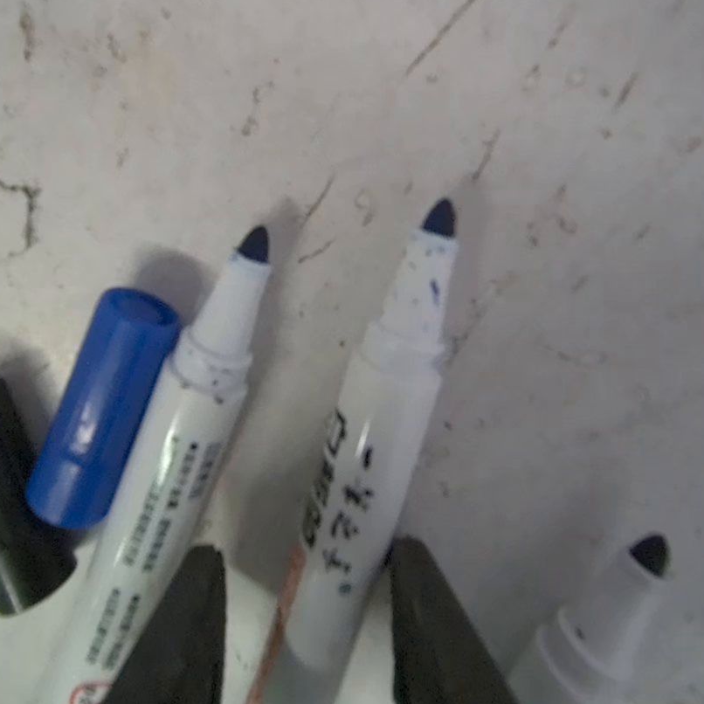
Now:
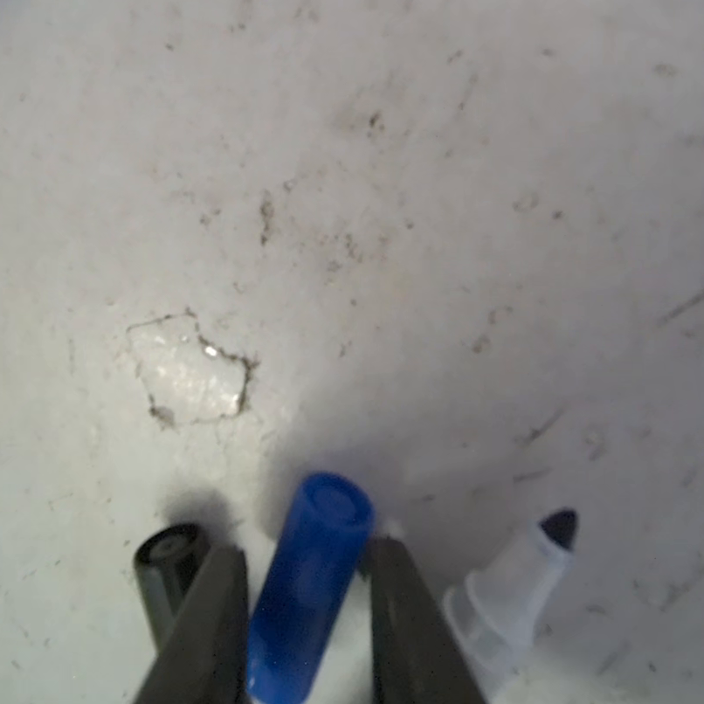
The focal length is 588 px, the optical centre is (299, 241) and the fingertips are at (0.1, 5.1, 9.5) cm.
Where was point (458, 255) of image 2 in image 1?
[216, 37]
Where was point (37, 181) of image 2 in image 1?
out of view
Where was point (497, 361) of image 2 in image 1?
[266, 140]
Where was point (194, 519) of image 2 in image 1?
out of view
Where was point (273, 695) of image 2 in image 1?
[68, 510]
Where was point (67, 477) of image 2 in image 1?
out of view
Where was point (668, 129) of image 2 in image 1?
out of view
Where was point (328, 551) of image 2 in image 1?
[135, 355]
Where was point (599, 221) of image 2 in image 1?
out of view
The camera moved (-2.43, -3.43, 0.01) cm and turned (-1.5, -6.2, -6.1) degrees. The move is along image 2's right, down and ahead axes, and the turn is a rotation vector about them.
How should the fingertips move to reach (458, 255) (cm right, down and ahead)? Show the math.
Same point in image 1: (216, 37)
Lens distortion: small
With the camera's turn undone = (216, 37) rotated by (1.5, 6.2, 6.1) degrees = (303, 17)
Disparity in y = 17 - 255 = -238 px
Pixels from centre = 17 - 241 = -224 px
Depth = (focal length · move down - pixels from centre · move ahead) / disparity = (588 · (-3.43) - (-224) · 0.01) / (-238) = (-2016.84 - (-2.24)) / (-238) = -2014.6 / (-238) = 8.5 cm
Right of the camera = (x - centre x) · depth / focal length = (458 - 299) · 8.5 / 588 = 2.3 cm
Down from the camera = (y - centre y) · depth / focal length = (255 - 241) · 8.5 / 588 = 0.2 cm
Offset = (right, down, depth) - fingertips = (2.3, 0.2, 8.5) - (0.1, 5.1, 9.5) = (2.2, -4.9, -1.0) cm
Between the fingers? no
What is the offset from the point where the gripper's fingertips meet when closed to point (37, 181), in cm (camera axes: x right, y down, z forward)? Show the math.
Same point in image 1: out of view, so can't triangulate
Depth ≈ 10.7 cm
Right of the camera = (x - centre x) · depth / focal length = (37 - 299) · 10.7 / 588 = -4.8 cm
Down from the camera = (y - centre y) · depth / focal length = (181 - 241) · 10.7 / 588 = -1.1 cm
Offset = (right, down, depth) - fingertips = (-4.8, -1.1, 10.7) - (0.1, 5.1, 9.5) = (-4.9, -6.2, 1.2) cm
Between the fingers? no
